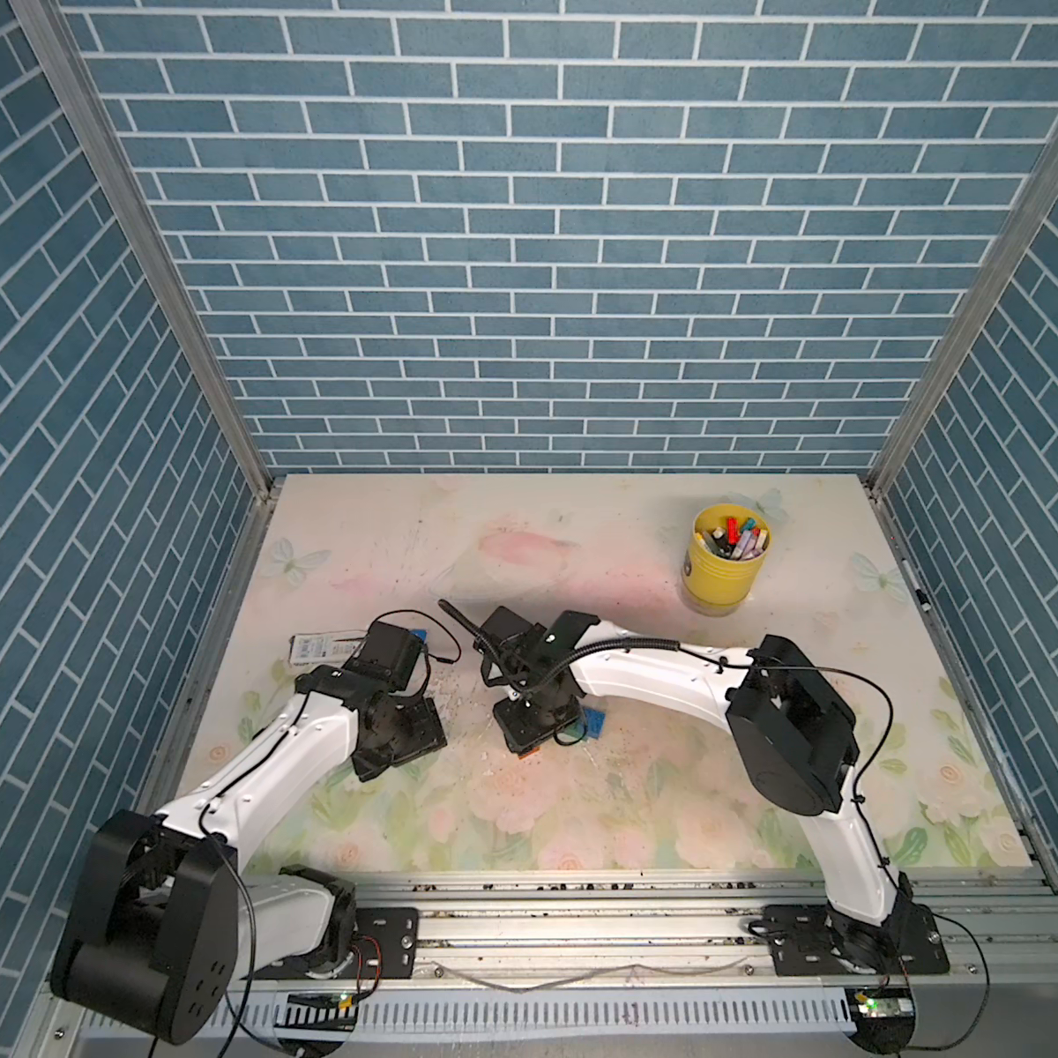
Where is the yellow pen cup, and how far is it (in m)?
(728, 544), 1.000 m
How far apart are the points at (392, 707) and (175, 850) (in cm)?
25.0
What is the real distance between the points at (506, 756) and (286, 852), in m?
0.30
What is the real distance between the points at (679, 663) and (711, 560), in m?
0.37
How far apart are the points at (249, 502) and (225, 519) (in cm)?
11.5
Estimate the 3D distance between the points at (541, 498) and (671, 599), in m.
0.31
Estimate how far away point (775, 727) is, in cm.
51.5
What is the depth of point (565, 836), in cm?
83.2
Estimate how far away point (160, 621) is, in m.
0.95
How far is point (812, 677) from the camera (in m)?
0.56
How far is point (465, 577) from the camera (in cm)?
109.6
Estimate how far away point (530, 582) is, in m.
1.08
